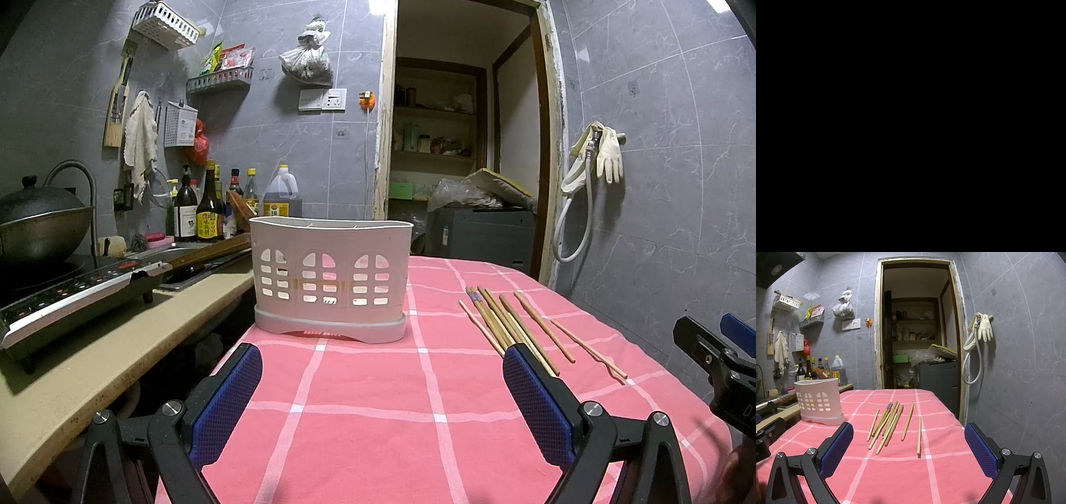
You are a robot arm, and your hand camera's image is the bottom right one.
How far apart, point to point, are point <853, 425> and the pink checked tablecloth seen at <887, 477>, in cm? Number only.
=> 21.2
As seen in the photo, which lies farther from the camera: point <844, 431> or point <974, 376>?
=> point <974, 376>
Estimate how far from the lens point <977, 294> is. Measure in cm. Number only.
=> 85.6
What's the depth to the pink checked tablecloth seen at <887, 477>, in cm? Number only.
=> 14.7
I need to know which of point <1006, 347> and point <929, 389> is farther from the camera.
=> point <929, 389>
